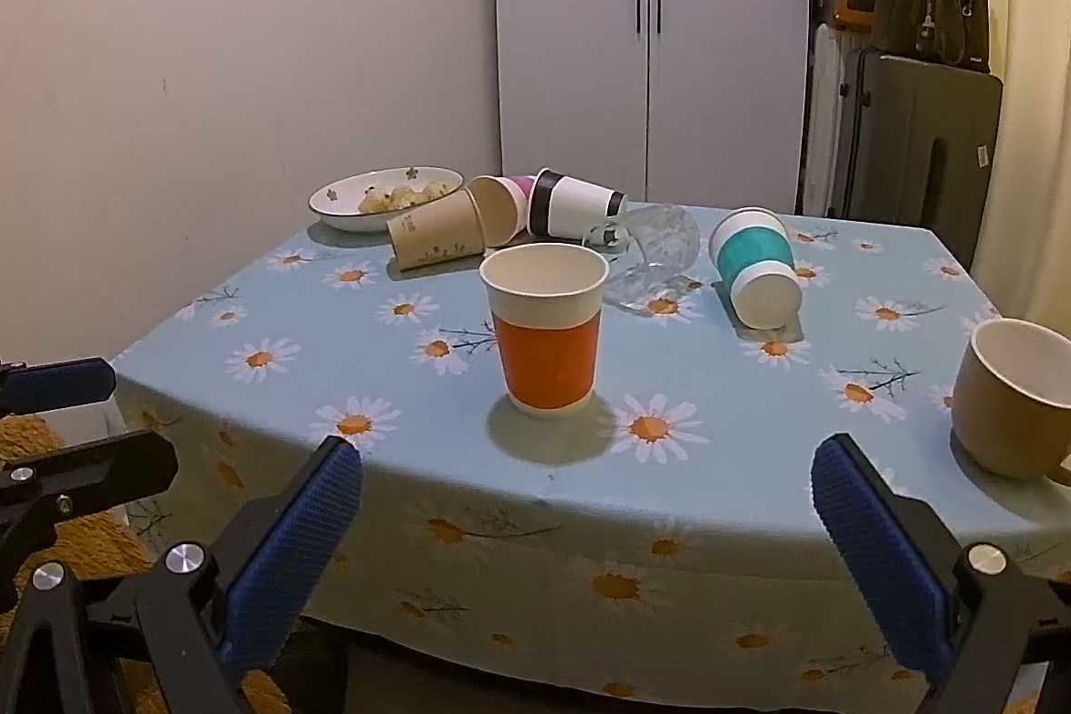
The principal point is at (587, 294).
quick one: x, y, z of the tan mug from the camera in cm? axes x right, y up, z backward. 30.2, -5.4, -28.4
